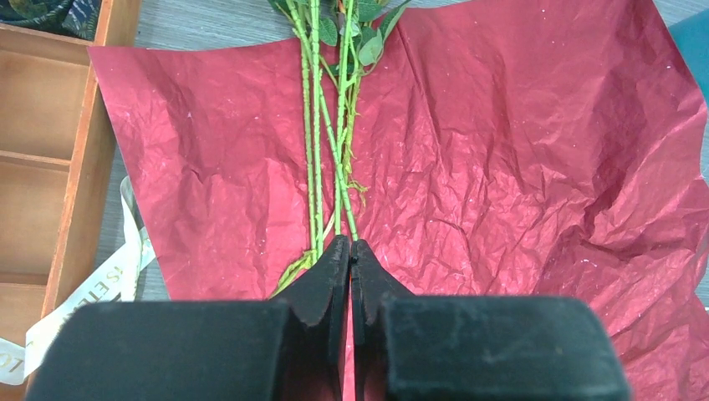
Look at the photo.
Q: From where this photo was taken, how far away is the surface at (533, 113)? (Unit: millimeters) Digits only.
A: 386
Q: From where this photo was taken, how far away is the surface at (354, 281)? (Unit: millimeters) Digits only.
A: 98
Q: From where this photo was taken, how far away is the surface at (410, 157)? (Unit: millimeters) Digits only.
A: 347
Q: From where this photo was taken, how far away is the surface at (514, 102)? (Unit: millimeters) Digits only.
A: 385
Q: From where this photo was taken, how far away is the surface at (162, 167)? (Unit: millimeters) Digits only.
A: 274
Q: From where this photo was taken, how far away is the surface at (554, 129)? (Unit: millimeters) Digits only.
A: 385
